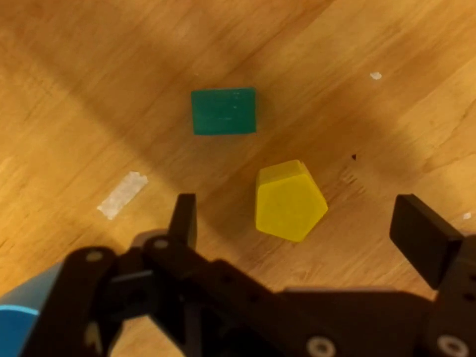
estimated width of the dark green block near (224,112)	2.3 cm
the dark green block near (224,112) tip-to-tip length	3.3 cm
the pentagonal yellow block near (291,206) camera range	19.4 cm
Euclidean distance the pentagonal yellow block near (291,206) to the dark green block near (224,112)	6.1 cm
